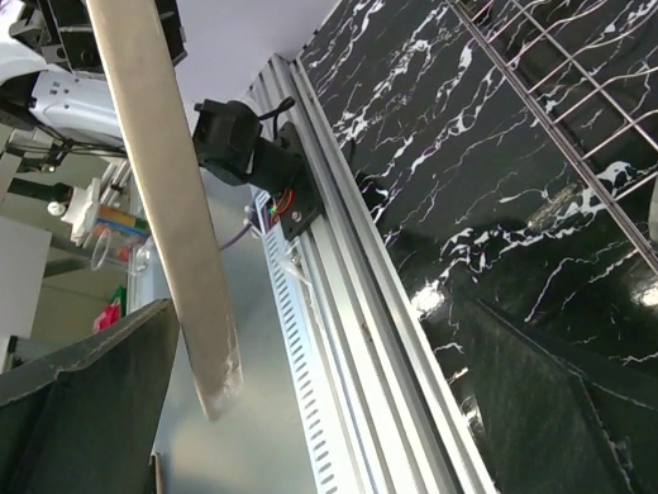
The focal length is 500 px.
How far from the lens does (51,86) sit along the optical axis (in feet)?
1.835

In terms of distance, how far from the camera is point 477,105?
467 millimetres

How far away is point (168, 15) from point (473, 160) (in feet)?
0.964

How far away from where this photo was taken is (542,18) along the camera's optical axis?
17.31 inches

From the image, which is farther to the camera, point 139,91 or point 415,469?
point 415,469

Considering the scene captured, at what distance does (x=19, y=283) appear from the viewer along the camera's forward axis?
2417 mm

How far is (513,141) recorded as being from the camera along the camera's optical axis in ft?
1.388

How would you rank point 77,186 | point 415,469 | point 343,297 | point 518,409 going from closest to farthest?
point 518,409, point 415,469, point 343,297, point 77,186

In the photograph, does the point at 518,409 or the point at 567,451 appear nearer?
the point at 567,451

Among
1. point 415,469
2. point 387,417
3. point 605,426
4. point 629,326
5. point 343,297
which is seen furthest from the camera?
point 343,297

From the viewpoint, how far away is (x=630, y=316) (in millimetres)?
312

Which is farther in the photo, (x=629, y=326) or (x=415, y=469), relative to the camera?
(x=415, y=469)

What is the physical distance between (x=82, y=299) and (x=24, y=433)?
3.270 metres

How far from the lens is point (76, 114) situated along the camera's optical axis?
0.567m

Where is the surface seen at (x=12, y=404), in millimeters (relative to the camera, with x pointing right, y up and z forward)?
(-46, -23, 71)

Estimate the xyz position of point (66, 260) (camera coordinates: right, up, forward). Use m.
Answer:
(-1.522, -0.077, 2.843)

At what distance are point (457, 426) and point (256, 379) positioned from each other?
11.39 inches

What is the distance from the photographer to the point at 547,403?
0.091m

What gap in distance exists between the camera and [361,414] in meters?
0.454

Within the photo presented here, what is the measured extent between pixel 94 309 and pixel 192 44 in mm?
2594

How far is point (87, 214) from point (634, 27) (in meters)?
1.010

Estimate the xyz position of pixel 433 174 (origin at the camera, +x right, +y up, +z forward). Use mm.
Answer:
(101, 71, 482)

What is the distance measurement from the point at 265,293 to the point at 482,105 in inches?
13.73
